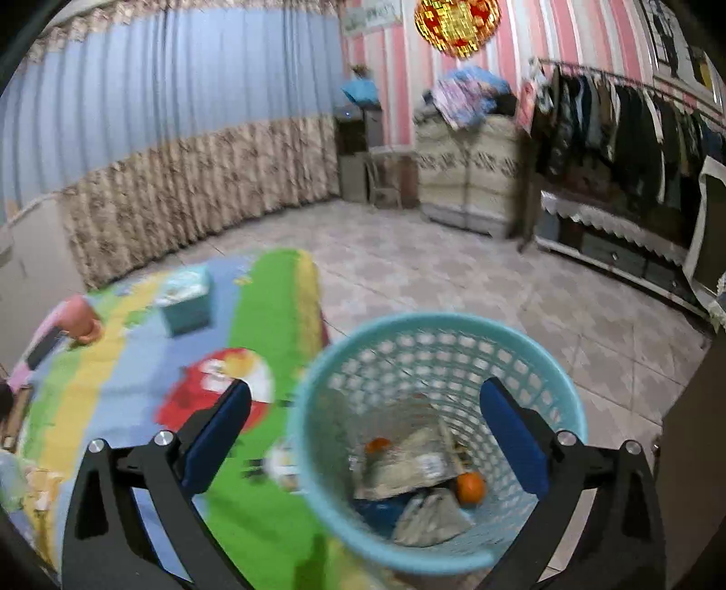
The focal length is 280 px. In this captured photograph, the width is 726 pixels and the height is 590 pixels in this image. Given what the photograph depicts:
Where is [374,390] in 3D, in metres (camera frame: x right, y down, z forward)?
(0.011, 0.102, 0.295)

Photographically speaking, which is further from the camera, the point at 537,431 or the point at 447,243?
the point at 447,243

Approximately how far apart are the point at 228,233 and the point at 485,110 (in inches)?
88.59

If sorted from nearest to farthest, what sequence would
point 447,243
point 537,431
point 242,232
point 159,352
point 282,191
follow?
1. point 537,431
2. point 159,352
3. point 447,243
4. point 242,232
5. point 282,191

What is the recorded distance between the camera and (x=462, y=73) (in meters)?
1.418

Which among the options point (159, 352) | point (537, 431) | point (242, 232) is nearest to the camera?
point (537, 431)

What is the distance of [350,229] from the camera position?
2028mm

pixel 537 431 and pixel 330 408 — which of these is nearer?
pixel 537 431

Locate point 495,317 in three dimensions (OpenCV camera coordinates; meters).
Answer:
(0.535, 0.080, 1.056)

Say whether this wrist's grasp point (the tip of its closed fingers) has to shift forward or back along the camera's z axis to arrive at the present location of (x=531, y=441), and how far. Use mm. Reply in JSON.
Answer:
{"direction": "back", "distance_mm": 65}

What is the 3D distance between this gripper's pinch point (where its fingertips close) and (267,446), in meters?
0.120

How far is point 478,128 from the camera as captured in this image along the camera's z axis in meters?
1.452

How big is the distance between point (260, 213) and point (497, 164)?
2.103m

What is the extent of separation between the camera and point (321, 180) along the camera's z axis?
2745 mm

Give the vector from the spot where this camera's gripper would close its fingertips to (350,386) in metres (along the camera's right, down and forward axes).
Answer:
(-0.015, 0.049, 0.131)

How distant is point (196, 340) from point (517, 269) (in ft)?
5.016

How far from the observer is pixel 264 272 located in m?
0.435

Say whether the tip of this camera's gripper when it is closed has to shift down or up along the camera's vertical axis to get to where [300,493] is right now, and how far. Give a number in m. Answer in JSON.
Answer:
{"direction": "down", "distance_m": 0.093}

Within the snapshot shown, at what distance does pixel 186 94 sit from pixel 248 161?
0.915 m

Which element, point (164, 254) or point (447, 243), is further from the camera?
point (164, 254)

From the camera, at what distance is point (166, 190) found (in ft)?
5.642

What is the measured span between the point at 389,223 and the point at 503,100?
4.274 ft

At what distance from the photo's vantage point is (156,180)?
5.302 feet

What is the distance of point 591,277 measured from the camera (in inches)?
50.51

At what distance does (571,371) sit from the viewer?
757 millimetres

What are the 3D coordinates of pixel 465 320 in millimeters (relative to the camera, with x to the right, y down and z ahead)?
(106, 24, 282)

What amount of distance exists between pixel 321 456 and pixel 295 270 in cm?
32.5
